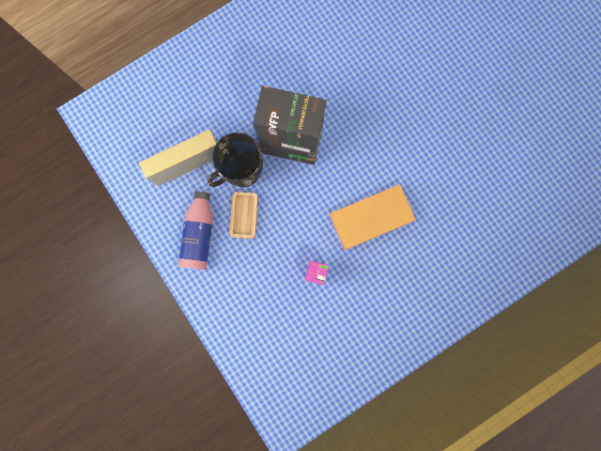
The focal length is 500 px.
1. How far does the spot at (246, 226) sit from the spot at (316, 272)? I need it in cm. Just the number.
18.9
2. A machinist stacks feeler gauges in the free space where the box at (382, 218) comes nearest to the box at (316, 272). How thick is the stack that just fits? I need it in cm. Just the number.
4.8
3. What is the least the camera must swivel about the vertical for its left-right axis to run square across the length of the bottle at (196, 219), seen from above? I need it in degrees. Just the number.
7
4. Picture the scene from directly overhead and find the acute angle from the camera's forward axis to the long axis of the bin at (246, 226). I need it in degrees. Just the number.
4
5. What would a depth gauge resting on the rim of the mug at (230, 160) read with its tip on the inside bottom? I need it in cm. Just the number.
10.3
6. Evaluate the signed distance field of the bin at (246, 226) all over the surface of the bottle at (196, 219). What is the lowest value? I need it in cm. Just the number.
3.3
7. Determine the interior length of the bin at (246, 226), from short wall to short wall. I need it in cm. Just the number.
7.4
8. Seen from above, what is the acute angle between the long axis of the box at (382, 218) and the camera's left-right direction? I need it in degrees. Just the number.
23
